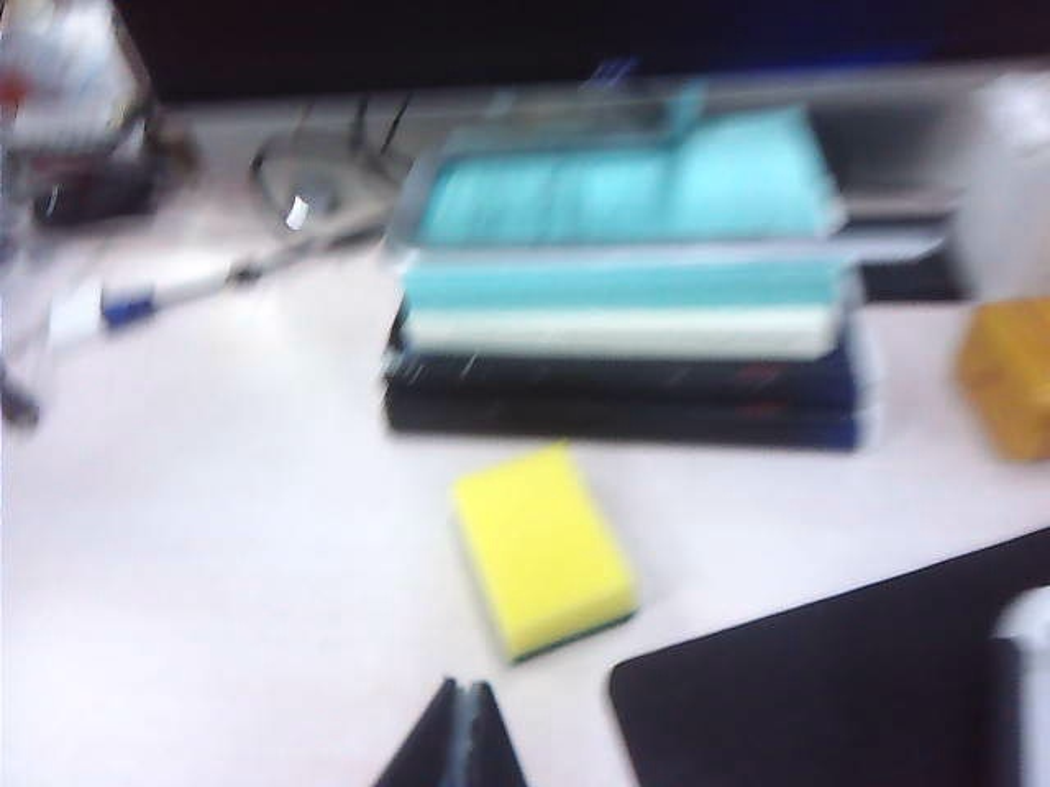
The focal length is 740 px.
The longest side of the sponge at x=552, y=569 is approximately 101 mm.
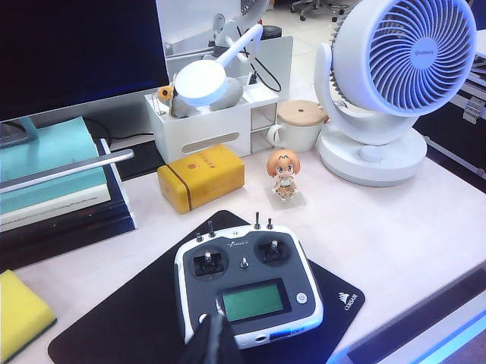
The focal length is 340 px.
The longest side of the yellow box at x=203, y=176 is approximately 153 mm.
